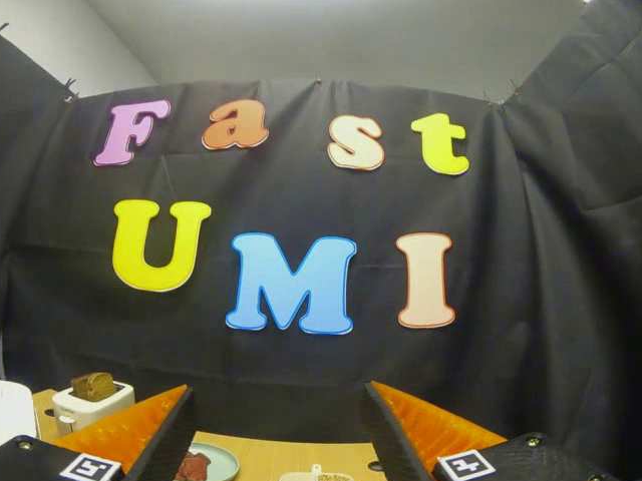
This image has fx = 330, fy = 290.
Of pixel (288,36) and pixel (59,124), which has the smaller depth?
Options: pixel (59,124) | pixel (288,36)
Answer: pixel (59,124)
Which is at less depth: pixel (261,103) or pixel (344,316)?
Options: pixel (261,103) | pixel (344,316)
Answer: pixel (344,316)
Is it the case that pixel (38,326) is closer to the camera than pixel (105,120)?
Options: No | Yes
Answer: Yes
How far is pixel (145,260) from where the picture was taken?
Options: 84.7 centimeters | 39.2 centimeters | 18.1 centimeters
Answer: 84.7 centimeters
